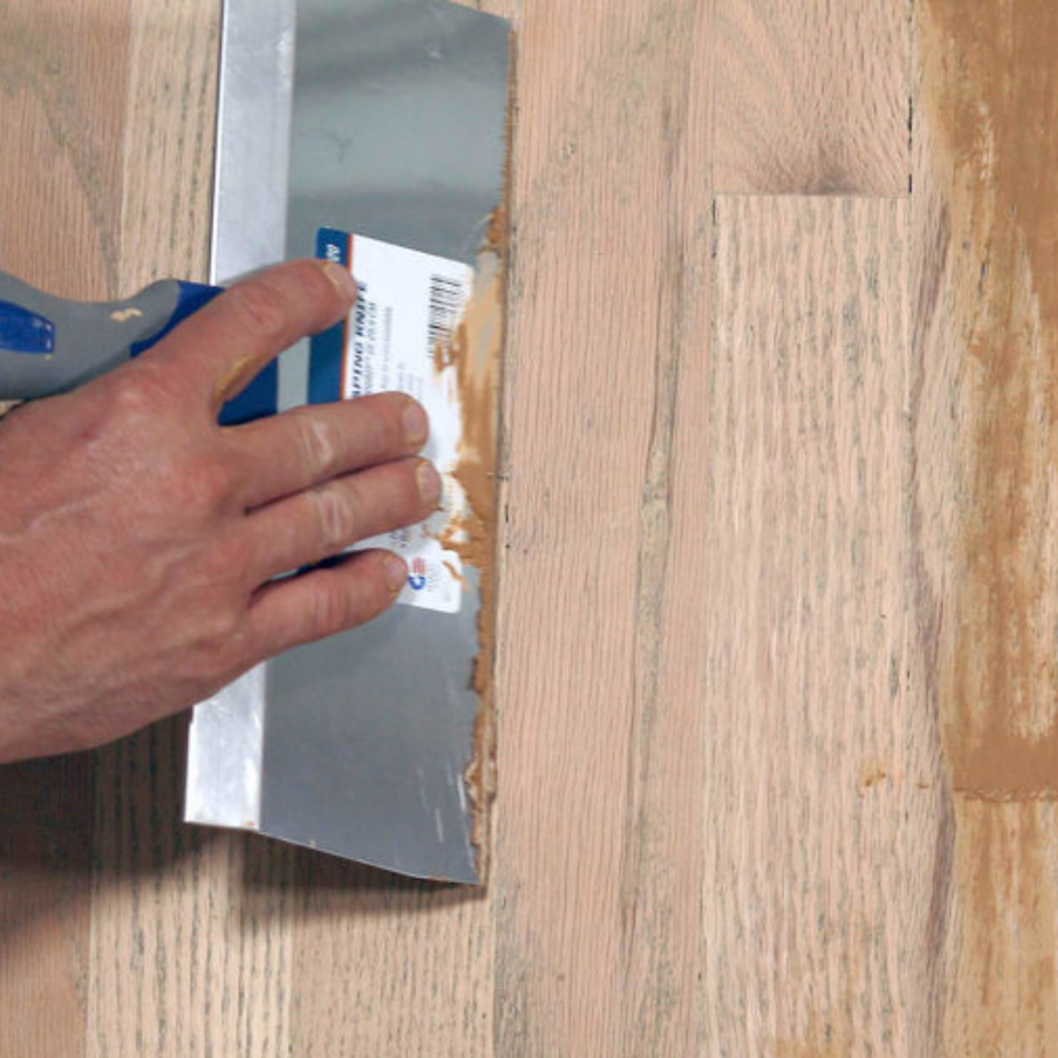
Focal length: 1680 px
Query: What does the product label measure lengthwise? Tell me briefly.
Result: It comes to about 11.5 centimetres.
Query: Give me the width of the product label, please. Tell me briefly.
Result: About 4.5 centimetres, judging by the image.
